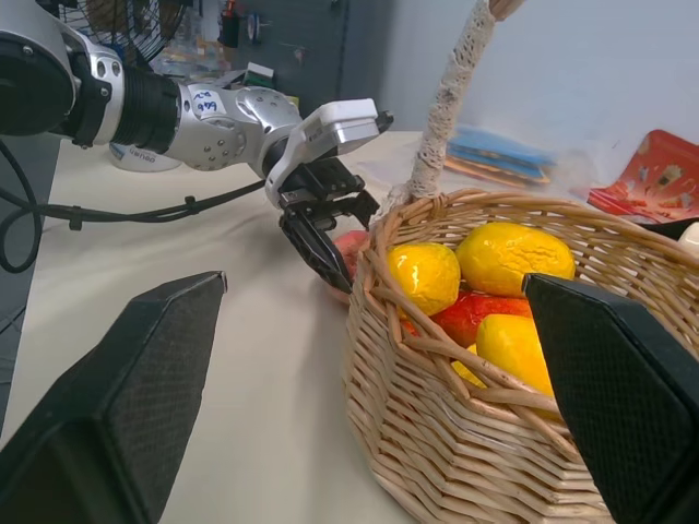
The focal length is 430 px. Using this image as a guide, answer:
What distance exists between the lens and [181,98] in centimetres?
31.5

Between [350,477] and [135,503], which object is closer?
[135,503]

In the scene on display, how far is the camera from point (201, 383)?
0.085m

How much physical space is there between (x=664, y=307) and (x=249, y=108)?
1.053 ft

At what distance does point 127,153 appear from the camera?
1.588 ft

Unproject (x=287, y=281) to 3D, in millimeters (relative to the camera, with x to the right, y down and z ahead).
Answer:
(-47, 18, 367)

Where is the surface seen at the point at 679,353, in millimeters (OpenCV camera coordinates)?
(49, 14, 63)

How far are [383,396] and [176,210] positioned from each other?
10.71 inches

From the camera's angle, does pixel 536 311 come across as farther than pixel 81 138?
No

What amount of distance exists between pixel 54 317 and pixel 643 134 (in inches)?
33.23

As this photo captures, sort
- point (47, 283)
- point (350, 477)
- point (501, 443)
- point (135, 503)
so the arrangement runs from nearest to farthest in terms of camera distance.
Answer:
point (135, 503)
point (501, 443)
point (350, 477)
point (47, 283)

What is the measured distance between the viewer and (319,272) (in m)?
0.306

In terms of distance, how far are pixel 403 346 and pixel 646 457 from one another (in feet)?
0.362

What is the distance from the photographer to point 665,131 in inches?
26.89

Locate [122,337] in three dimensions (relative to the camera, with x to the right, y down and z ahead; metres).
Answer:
(-0.033, 0.012, 0.065)

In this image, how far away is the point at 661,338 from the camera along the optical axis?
2.56 inches

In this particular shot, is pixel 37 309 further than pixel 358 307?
Yes

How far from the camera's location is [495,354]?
0.211m

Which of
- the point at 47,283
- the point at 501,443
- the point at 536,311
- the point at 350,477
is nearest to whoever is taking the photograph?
the point at 536,311

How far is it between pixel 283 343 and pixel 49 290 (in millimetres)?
178

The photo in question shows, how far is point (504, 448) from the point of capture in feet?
0.517

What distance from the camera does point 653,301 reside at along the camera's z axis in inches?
10.63

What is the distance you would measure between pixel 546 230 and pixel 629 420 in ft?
0.853
